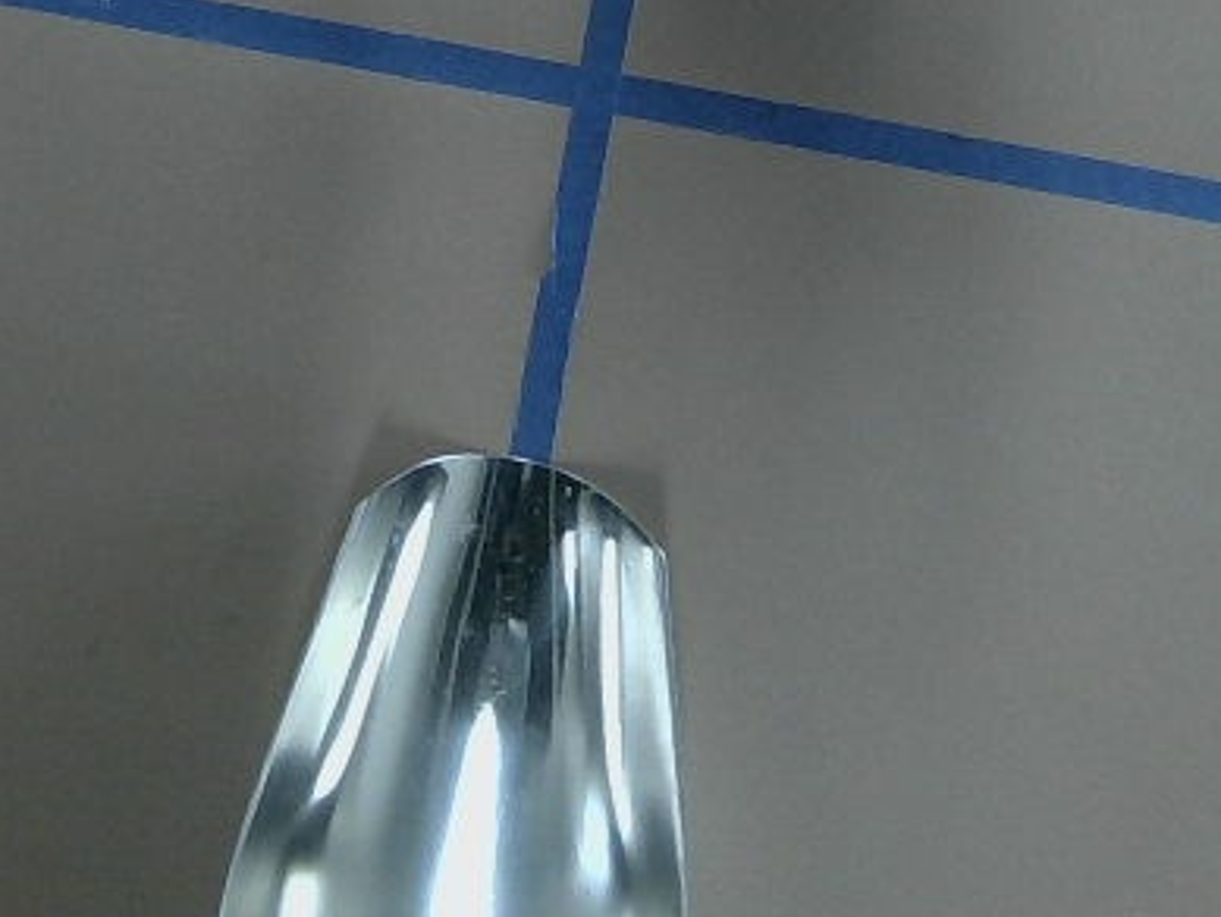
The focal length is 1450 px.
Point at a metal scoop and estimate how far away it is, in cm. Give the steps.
Pixel: (466, 833)
Edges: (274, 737), (673, 737)
Size in pixels = 673 - 274 = 399 px
Real size ≈ 8.8 cm
Distance = focal length × real size / size in pixels = 1450 × 8.8 / 399 = 32.0 cm
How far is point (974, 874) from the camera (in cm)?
33.8
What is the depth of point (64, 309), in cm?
33.9
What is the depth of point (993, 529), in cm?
34.2
